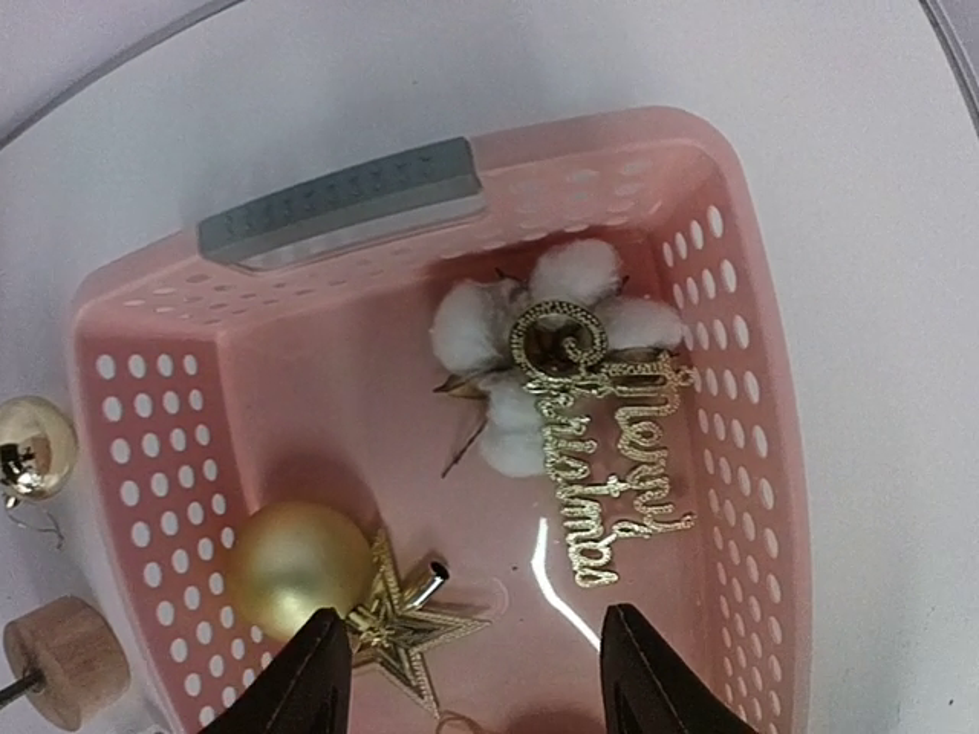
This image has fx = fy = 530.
Coming at the gold ball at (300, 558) from the side opposite the glittery gold script ornament at (589, 373): is that the left or right in the camera image? Answer in JSON.
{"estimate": "left"}
If this photo were flipped vertically, which side would the gold ball be on, left or right? Answer in JSON.
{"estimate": "left"}
Reading across the image the way English is read, which one comes later, the star ornament at (395, 630) or the cotton boll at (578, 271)? Answer in JSON.
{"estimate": "the cotton boll"}
If the robot finishes with the star ornament at (395, 630) and moves on to the glittery gold script ornament at (589, 373), is its sideways motion in the image to the right or left? Answer in JSON.
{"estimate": "right"}
